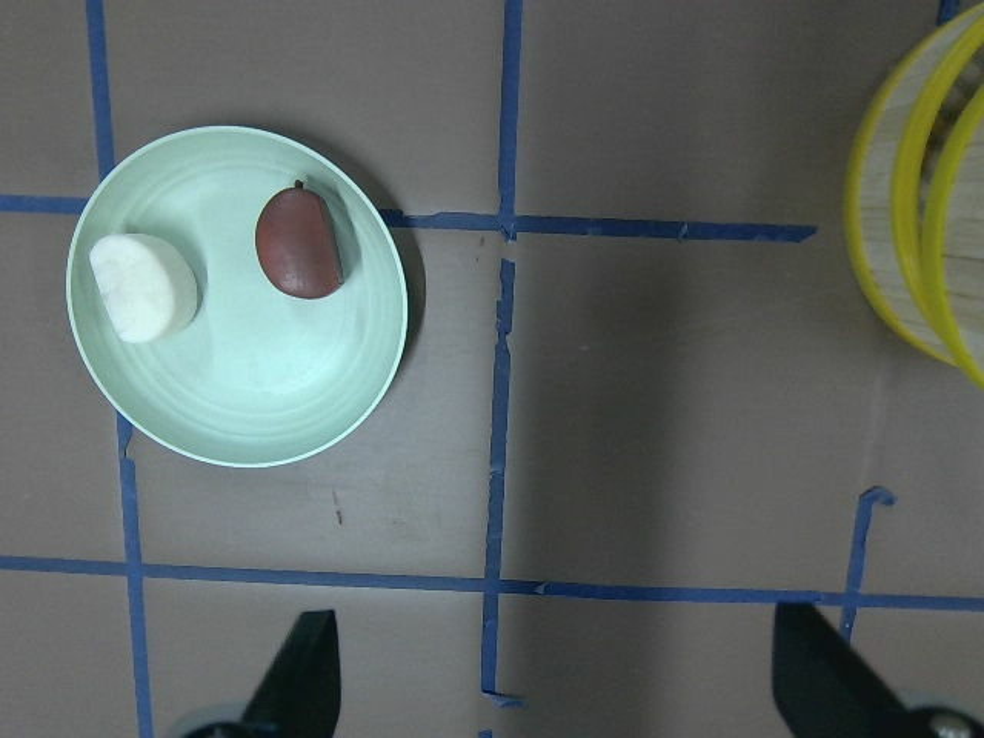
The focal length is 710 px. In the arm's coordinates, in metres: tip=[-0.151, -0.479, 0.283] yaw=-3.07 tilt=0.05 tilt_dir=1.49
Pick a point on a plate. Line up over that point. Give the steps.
Plate: pixel (271, 375)
Spot straight below the gripper: (522, 385)
Gap right in the picture ≈ -0.158 m
Gap up in the picture ≈ 0.009 m
Picture right, in the arm's axes = (cos(yaw), sin(yaw)) = (cos(-3.07), sin(-3.07)) = (-0.997, -0.072)
Picture up, in the arm's axes = (-sin(yaw), cos(yaw)) = (0.072, -0.997)
Move = gap right × picture right + gap up × picture up = -0.158 × (-0.997, -0.072) + 0.009 × (0.072, -0.997) = (0.158, 0.002) m
Goal = tip + move = (-0.151, -0.479) + (0.158, 0.002) = (0.007, -0.477) m
Distance to move = √(0.158² + 0.002²) = 0.158 m
Lined up before moving (within 0.02 m)? 0.158 ≥ 0.02, so no
